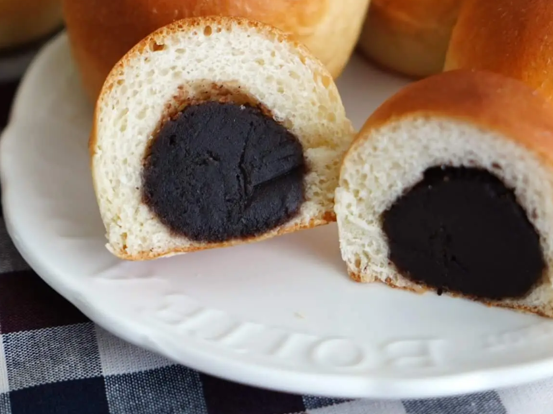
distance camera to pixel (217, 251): 0.411 m.
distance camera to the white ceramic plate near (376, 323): 0.387 m.
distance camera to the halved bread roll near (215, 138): 0.402 m.
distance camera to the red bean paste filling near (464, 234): 0.387 m.
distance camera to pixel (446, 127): 0.377 m.
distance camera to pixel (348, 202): 0.395 m.
